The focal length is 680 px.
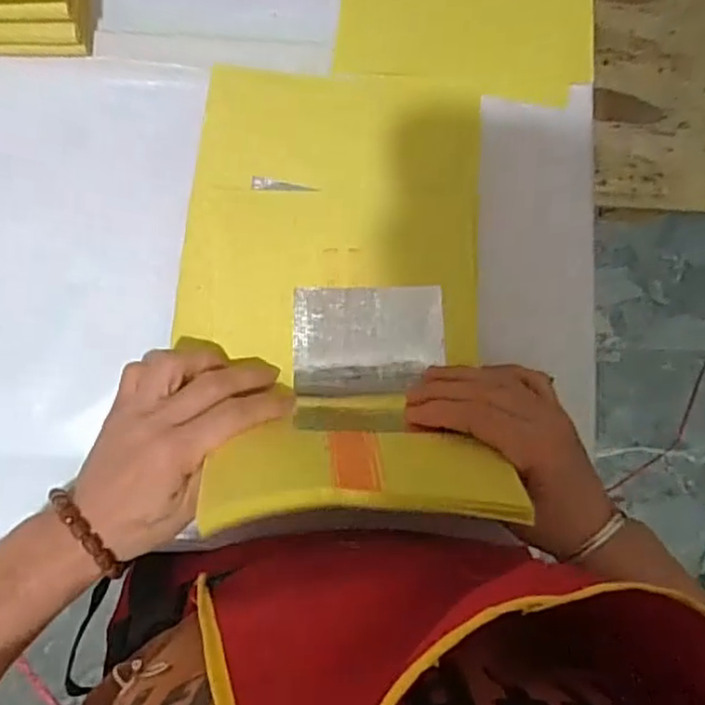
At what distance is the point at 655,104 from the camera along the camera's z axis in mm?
1347

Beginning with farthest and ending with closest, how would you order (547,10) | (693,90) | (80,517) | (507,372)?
(693,90)
(547,10)
(507,372)
(80,517)

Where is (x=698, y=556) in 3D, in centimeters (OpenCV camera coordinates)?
(72.5, 42.7, 142.4)

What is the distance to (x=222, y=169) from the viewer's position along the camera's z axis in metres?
0.413

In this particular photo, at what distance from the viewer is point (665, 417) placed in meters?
1.430

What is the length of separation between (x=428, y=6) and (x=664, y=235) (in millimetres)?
1135

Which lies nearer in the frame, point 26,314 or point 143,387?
point 143,387

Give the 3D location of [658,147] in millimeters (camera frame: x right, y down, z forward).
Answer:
(584, -392, 1300)

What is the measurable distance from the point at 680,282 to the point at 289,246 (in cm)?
124.3

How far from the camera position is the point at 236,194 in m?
0.414

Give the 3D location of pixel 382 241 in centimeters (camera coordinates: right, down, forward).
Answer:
(1.9, -6.8, 41.7)

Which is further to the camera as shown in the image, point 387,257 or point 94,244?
point 94,244

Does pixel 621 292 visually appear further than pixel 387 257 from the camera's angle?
Yes

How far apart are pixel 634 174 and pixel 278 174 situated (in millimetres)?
1087

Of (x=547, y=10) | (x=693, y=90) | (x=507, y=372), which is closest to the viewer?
(x=507, y=372)

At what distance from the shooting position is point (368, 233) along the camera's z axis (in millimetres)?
417

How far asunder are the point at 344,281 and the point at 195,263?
0.297 feet

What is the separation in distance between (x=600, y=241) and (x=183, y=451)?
1.249 m

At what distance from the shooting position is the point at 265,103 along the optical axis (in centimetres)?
41.6

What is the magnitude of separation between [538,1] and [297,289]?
25.6 centimetres

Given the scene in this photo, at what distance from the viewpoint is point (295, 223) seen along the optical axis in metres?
0.415

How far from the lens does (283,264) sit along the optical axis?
1.352 ft

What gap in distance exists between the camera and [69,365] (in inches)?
18.45
